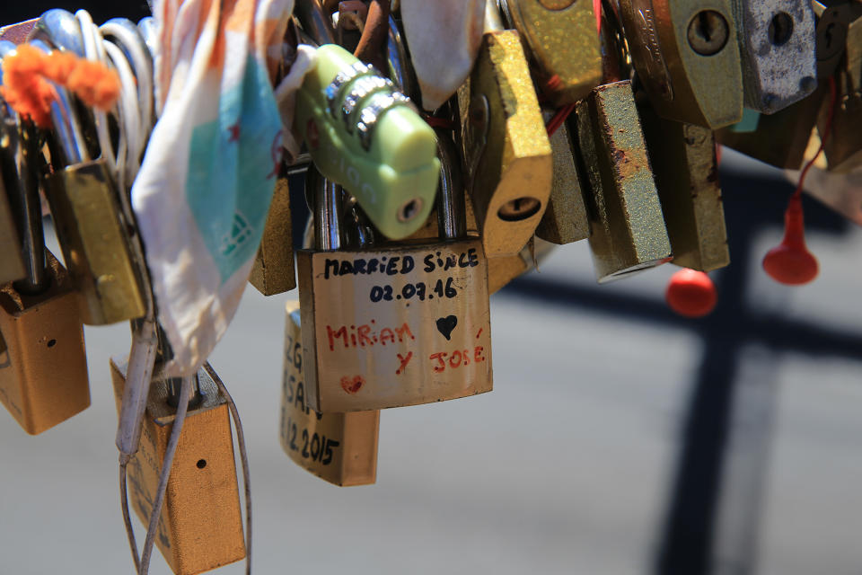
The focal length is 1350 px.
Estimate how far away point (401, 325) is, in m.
0.297
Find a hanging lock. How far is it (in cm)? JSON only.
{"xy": [91, 224], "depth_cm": 25.2}
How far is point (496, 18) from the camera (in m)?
0.286
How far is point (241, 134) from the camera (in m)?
0.257
